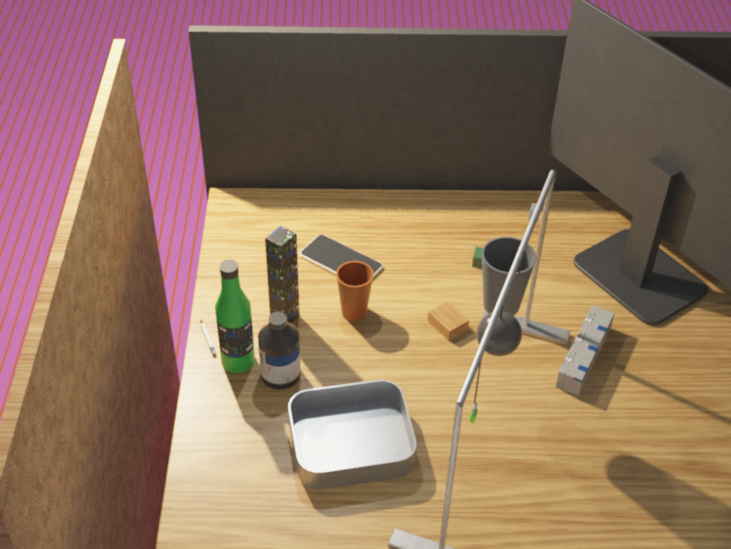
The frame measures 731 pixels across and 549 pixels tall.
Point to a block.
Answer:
[447,320]

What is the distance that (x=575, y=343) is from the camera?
187.5 centimetres

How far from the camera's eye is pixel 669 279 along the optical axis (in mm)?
2039

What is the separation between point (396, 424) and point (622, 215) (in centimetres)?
72.0

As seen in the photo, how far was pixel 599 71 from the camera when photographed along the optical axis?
1.912 meters

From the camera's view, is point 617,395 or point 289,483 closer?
point 289,483

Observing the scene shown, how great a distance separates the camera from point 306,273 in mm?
2047

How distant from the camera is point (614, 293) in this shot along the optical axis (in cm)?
200.9

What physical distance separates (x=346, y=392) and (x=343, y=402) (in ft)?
0.080

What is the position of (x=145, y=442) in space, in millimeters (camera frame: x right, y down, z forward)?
(-457, 349, 2227)

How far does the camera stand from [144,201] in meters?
2.191

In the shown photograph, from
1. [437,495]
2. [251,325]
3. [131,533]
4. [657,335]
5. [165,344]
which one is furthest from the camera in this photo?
[165,344]

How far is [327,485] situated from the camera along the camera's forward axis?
169.2 centimetres

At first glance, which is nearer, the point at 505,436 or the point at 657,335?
the point at 505,436

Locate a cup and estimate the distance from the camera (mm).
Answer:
(354,289), 1887 mm

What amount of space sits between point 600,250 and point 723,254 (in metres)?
0.296

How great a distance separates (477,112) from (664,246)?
0.455 metres

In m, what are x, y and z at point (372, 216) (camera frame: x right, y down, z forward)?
(0.014, -0.116, 2.167)

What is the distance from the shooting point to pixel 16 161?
130.77 inches
